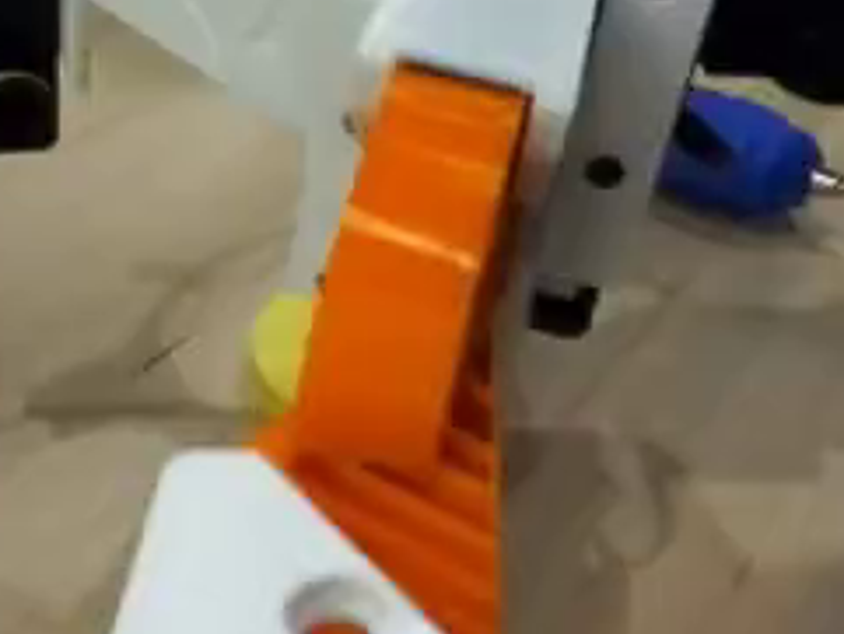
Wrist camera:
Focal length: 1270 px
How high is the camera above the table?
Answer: 28.4 centimetres
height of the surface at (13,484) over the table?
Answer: 0.0 centimetres
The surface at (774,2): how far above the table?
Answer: 16.6 centimetres
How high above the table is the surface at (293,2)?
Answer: 17.7 centimetres
